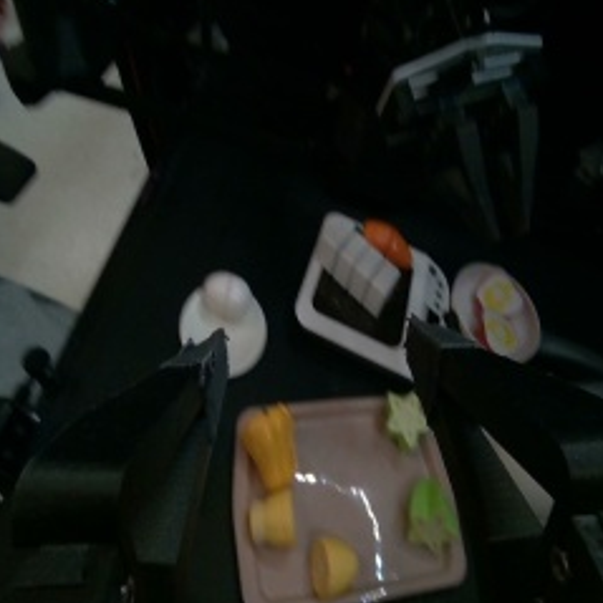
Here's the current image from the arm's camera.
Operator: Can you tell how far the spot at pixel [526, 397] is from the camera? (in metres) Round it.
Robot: roughly 0.09 metres
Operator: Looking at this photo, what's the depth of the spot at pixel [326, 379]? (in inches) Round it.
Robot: roughly 19 inches
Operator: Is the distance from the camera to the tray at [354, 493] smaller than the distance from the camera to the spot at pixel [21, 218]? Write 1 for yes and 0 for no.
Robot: 1
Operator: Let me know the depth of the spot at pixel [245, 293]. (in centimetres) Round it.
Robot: roughly 48 centimetres
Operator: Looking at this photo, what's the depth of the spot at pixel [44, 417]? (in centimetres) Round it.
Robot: roughly 41 centimetres
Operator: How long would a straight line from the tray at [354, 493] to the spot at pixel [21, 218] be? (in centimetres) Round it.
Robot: roughly 156 centimetres
